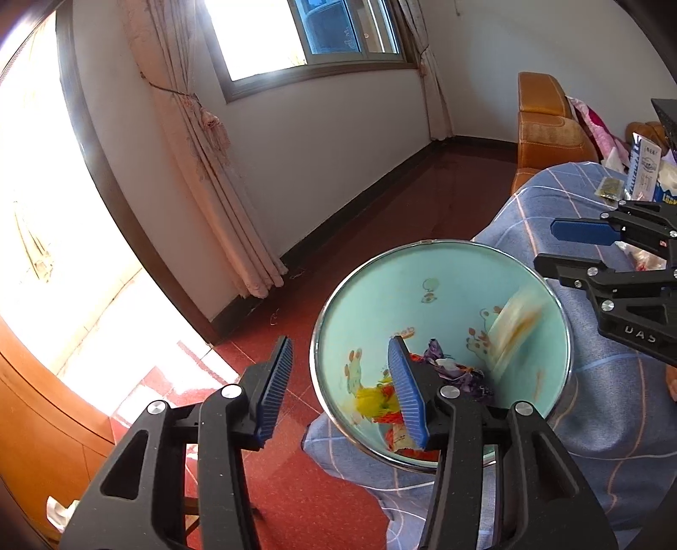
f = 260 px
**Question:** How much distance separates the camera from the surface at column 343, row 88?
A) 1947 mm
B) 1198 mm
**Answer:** B) 1198 mm

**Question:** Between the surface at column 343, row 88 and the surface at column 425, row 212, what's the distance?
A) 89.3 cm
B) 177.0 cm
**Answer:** A) 89.3 cm

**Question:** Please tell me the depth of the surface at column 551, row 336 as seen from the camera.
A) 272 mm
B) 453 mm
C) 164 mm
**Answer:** C) 164 mm

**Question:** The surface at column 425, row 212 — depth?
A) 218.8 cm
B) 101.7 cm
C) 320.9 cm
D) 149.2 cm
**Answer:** D) 149.2 cm

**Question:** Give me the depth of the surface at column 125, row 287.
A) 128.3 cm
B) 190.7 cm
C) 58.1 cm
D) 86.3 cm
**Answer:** B) 190.7 cm

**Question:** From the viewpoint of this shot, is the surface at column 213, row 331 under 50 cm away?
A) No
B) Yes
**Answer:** A) No

